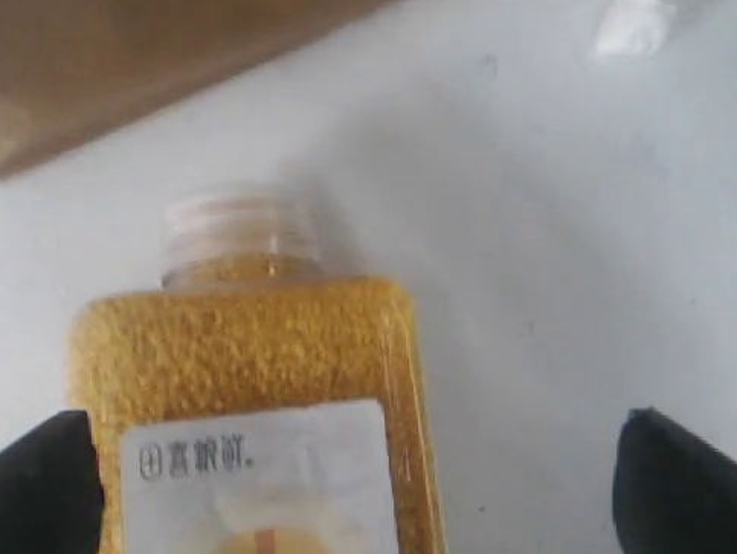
**the point at 412,164 further than 0.41 m from cam**
no

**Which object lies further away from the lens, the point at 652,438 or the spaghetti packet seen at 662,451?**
This image doesn't seem to have a spaghetti packet in it.

**Is there a yellow-grain bottle in this image?**
yes

